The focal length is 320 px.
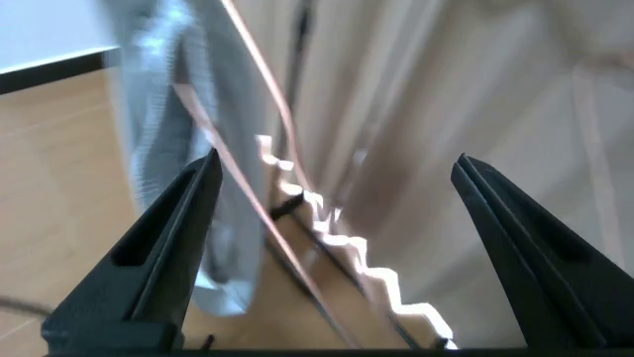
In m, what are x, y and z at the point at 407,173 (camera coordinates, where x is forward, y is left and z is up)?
(0.874, -0.251, 0.017)

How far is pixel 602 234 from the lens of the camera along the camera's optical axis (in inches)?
23.65

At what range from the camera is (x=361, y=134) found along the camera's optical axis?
3.010 ft

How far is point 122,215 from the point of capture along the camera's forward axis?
120.4 centimetres

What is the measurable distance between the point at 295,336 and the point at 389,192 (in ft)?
1.813

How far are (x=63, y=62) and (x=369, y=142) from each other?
5.260 ft

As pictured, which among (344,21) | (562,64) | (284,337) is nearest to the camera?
(562,64)

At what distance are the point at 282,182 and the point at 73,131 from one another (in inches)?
37.44

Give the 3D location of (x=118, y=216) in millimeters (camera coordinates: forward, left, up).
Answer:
(1198, 739, -141)

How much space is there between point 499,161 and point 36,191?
5.062 feet

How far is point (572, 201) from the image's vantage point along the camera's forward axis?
1.994ft

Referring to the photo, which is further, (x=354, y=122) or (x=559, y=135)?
(x=354, y=122)

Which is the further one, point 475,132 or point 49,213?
point 49,213

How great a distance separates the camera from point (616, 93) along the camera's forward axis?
481mm

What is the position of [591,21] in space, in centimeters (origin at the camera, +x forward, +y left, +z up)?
(45.6, -39.7, 22.7)

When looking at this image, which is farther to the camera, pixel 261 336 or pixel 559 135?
pixel 261 336

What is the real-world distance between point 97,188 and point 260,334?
0.852 m

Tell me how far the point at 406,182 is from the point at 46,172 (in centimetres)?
137.5

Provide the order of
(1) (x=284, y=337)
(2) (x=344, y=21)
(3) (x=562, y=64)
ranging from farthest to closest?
(1) (x=284, y=337) → (2) (x=344, y=21) → (3) (x=562, y=64)

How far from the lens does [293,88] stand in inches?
40.29

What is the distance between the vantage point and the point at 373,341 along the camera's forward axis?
1060mm

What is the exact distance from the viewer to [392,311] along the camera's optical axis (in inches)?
44.31

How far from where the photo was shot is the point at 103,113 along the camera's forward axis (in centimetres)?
148.3
